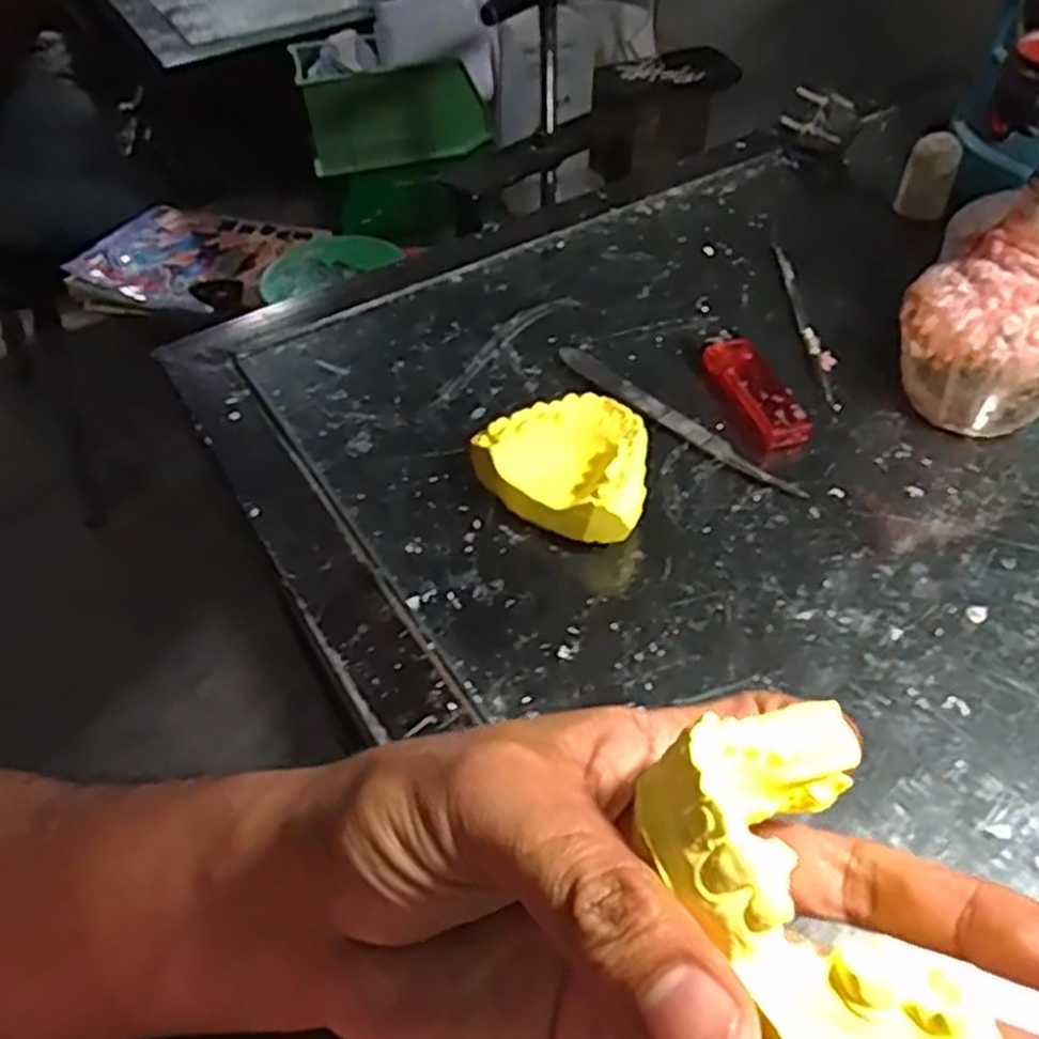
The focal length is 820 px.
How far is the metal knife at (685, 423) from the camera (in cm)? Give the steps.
Edges: (560, 348), (798, 497)
Real size parallel to the image plane ≈ 12.9 cm
Apparent size = √((798 - 560)² + (497 - 348)²) = 281 px
Depth = focal length · real size / apparent size = 820 · 12.9 / 281 = 37.6 cm
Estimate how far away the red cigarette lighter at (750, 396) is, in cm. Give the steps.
Edges: (715, 340), (796, 448)
Real size parallel to the image plane ≈ 6.2 cm
Apparent size = √((796 - 715)² + (448 - 340)²) = 135 px
Depth = focal length · real size / apparent size = 820 · 6.2 / 135 = 37.7 cm
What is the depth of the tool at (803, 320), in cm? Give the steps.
Edges: (773, 242), (841, 410)
Real size parallel to the image plane ≈ 9.3 cm
Apparent size = √((841 - 773)² + (410 - 242)²) = 181 px
Depth = focal length · real size / apparent size = 820 · 9.3 / 181 = 42.1 cm
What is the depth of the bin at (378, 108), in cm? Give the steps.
Edges: (304, 106), (486, 107)
Real size parallel to the image plane ≈ 17.1 cm
Apparent size = √((486 - 304)² + (107 - 106)²) = 182 px
Depth = focal length · real size / apparent size = 820 · 17.1 / 182 = 77.0 cm
